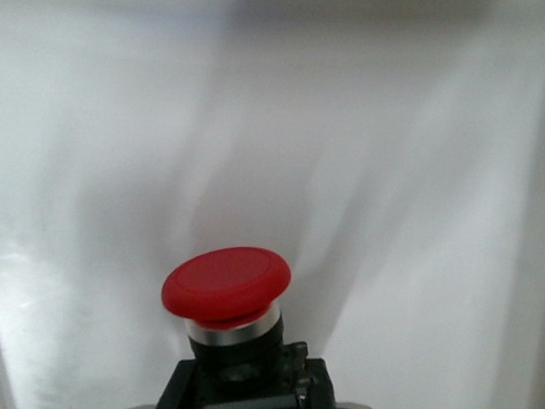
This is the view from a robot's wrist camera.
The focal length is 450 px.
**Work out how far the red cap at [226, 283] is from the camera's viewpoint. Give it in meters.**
0.132 m

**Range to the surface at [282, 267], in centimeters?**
14.1 cm

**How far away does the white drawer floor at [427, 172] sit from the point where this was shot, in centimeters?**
17.5 cm

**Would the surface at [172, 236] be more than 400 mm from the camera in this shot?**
No

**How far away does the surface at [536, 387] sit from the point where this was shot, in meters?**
0.206 m

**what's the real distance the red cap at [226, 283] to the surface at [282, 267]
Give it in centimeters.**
2.0 cm

